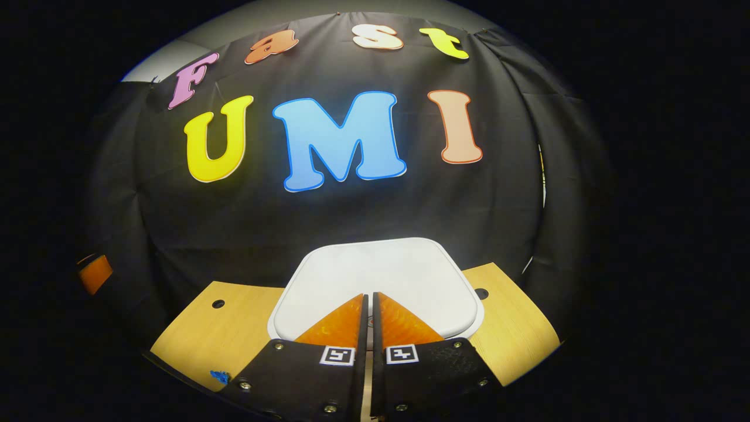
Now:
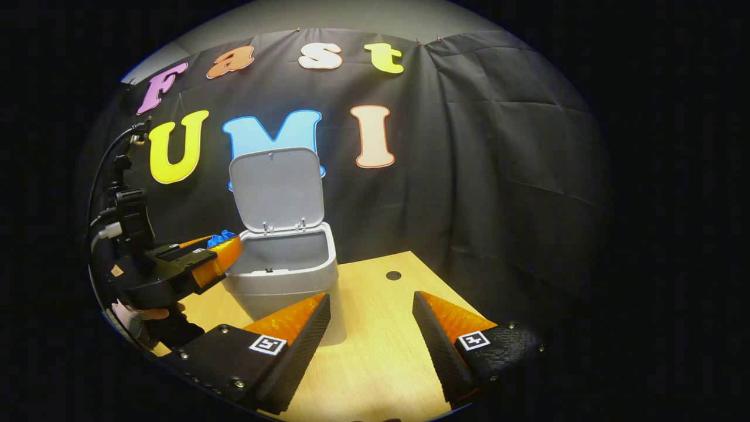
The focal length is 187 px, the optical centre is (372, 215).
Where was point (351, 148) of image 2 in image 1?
[434, 139]
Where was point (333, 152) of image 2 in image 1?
[414, 143]
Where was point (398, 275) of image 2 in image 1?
[485, 293]
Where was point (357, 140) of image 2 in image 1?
[440, 129]
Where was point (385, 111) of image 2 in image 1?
[465, 98]
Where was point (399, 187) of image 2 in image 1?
[487, 188]
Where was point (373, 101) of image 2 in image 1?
[449, 86]
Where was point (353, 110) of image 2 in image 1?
[430, 94]
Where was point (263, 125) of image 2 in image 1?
[325, 108]
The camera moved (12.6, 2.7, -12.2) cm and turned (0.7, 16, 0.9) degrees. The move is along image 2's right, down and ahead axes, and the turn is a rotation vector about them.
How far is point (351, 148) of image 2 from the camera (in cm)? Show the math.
Match in image 1: (434, 139)
Lens distortion: too large to triangulate
Depth ≈ 66.9 cm
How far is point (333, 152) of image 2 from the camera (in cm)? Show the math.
Match in image 1: (414, 143)
Lens distortion: too large to triangulate
Depth ≈ 64.7 cm
